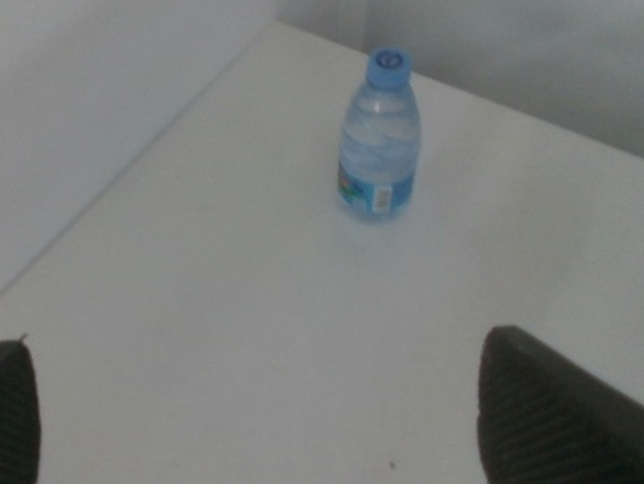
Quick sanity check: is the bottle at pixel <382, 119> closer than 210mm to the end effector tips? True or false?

false

